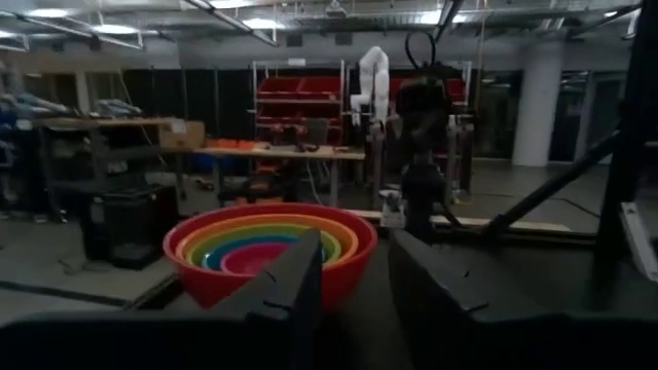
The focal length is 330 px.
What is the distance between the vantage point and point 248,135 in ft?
12.55

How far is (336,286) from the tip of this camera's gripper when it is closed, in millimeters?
260

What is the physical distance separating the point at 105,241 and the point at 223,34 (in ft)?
10.52

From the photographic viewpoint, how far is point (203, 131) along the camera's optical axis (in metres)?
2.74

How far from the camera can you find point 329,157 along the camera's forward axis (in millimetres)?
2497

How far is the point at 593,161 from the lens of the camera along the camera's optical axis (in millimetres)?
616

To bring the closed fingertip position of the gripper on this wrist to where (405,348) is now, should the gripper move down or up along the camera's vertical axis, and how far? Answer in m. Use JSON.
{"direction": "down", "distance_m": 0.165}

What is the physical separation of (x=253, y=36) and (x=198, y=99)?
1.24 m

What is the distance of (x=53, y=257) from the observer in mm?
2439

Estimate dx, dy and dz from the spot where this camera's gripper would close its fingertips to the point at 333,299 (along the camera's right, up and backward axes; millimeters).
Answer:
(-8, -103, -255)

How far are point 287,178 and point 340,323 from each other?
2564mm

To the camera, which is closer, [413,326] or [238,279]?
[413,326]

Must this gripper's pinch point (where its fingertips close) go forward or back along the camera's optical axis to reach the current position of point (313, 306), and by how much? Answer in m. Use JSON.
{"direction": "back", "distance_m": 0.026}

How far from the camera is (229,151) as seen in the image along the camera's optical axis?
2.68 metres

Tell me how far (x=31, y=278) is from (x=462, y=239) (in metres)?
2.70

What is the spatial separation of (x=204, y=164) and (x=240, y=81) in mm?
1032

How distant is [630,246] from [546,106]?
4.69 m

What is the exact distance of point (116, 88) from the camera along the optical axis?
3.96 m

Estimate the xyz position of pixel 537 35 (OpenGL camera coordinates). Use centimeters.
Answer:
(270.6, 201.3, -433.7)

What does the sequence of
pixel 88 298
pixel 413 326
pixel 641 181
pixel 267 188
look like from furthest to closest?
1. pixel 267 188
2. pixel 88 298
3. pixel 641 181
4. pixel 413 326

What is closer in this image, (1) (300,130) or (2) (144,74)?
(1) (300,130)

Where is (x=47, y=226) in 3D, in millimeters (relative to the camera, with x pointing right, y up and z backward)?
(-2650, -358, -3071)

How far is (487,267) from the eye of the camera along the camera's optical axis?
0.57 meters

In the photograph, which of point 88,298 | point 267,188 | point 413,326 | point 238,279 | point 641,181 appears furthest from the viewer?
point 267,188

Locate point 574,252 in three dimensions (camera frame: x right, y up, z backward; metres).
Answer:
(0.469, -0.124, -0.637)

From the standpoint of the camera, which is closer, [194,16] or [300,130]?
[300,130]

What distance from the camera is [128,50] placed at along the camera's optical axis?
4.36m
